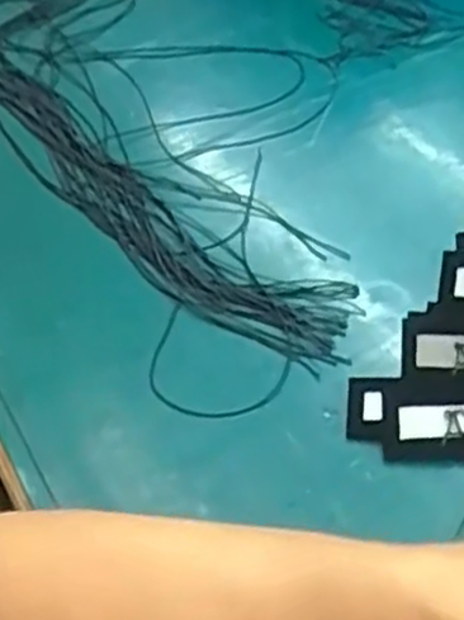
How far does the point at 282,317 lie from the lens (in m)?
0.53

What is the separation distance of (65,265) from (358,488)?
0.25 meters

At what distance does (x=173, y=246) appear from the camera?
1.895 feet

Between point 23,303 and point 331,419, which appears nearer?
point 331,419

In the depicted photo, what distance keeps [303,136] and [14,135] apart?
215mm

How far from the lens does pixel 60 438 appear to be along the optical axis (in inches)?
19.65

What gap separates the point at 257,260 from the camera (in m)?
0.56

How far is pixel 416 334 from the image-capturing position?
1.534ft

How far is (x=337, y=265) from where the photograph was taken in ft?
1.80

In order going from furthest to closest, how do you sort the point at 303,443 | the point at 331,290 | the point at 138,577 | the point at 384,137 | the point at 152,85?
the point at 152,85 → the point at 384,137 → the point at 331,290 → the point at 303,443 → the point at 138,577

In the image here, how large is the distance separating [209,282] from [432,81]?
0.838 feet

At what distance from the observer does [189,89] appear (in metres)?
0.71

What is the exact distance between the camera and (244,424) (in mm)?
482

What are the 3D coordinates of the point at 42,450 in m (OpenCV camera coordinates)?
(-0.098, 0.073, 0.492)

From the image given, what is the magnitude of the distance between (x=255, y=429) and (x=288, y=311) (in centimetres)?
8.2

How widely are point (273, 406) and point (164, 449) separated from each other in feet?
0.20

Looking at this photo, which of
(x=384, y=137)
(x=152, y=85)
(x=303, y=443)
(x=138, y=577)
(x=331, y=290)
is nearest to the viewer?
(x=138, y=577)

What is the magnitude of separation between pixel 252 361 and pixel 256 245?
0.10 metres

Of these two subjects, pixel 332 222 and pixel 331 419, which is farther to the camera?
pixel 332 222

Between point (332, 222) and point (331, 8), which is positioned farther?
point (331, 8)

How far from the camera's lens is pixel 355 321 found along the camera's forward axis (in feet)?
1.69

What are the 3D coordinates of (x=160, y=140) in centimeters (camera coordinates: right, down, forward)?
(-5.1, -12.2, 66.1)

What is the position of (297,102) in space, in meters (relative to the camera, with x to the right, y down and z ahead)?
(0.049, -0.155, 0.674)
